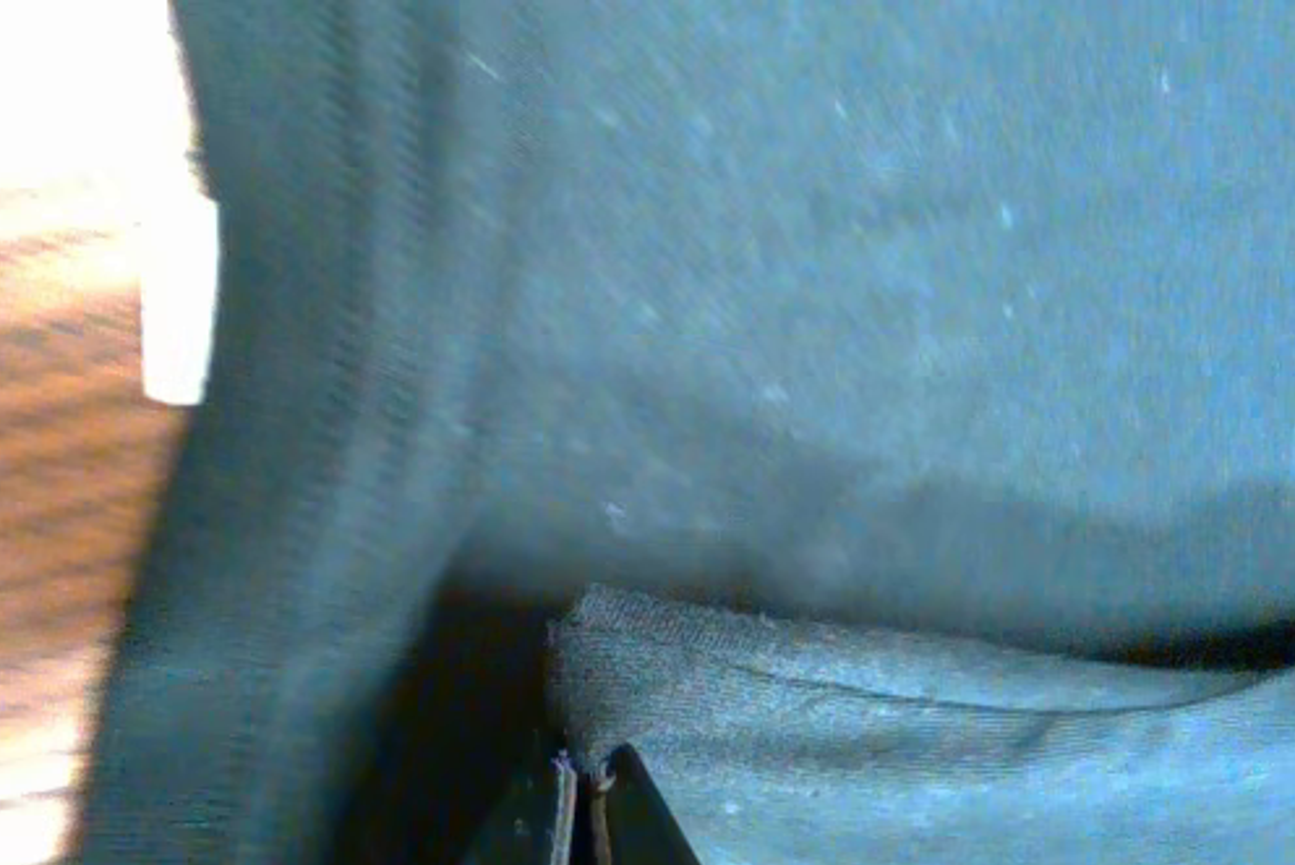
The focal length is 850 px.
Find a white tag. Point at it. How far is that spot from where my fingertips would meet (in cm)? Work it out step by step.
Where the fingertips would meet: pixel (579, 773), depth ~ 9.5 cm
White tag: pixel (181, 220), depth ~ 10.6 cm
Forward = object depth - fingertip depth = 10.6 - 9.5 = 1.1 cm
Right of the fingertips ~ -5.0 cm
Down from the fingertips ~ -6.5 cm
Total distance = sqrt(forward**2 + right**2 + down**2) = sqrt(1.1**2 + (-5.0)**2 + (-6.5)**2) = 8.3 cm
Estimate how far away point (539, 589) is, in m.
0.137
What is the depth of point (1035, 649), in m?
0.181
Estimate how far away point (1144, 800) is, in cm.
19.3
